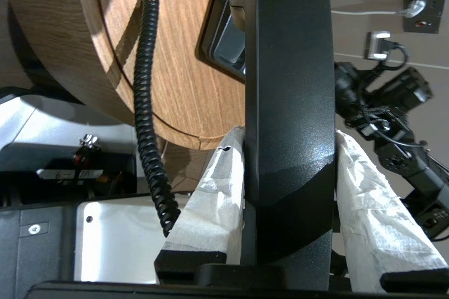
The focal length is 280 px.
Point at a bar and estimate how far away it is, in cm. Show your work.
Location: (289, 101)
Endpoints: (245, 142), (334, 142)
Size in pixels = 334 - 245 = 89 px
Physical size ≈ 3.3 cm
Depth = focal length × physical size / size in pixels = 280 × 3.3 / 89 = 10.4 cm
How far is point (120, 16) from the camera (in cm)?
26.0
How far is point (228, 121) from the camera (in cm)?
43.1
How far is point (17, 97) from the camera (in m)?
0.466
